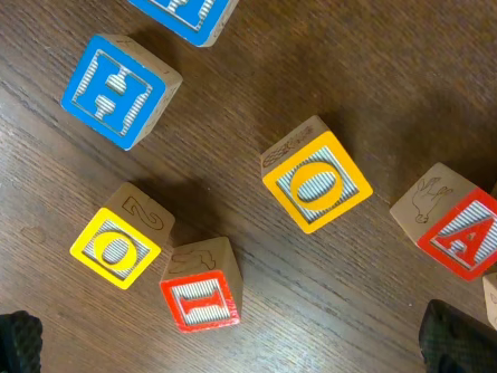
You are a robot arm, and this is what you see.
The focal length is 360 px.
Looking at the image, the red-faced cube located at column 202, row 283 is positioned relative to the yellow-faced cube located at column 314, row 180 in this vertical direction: down.
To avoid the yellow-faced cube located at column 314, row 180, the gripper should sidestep left.
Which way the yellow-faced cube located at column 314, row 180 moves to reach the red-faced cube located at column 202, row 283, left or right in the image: left.
